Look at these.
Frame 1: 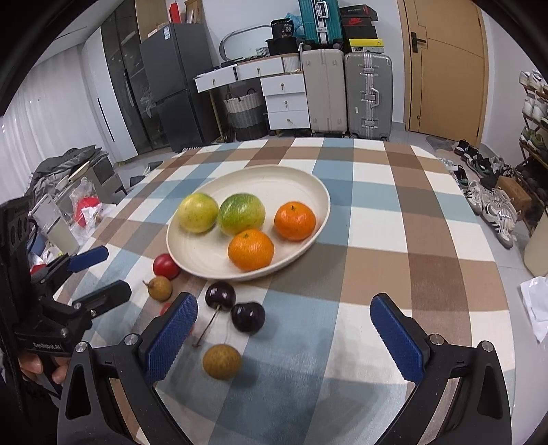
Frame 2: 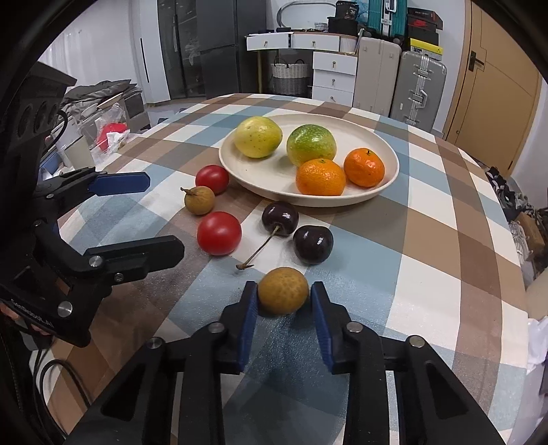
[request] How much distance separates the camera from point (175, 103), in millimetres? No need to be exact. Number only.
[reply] 2409
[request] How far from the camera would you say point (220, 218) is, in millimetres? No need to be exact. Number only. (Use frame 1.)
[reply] 231
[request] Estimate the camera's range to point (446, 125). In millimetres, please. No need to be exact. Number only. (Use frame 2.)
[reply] 1509
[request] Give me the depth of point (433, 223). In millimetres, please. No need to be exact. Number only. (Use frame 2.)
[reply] 198
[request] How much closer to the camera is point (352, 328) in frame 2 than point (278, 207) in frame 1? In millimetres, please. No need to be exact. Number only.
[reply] 224
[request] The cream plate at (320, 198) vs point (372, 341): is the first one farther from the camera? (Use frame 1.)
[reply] yes
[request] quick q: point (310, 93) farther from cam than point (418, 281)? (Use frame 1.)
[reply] yes
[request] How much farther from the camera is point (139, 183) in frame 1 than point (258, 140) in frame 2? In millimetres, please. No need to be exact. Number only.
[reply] 271
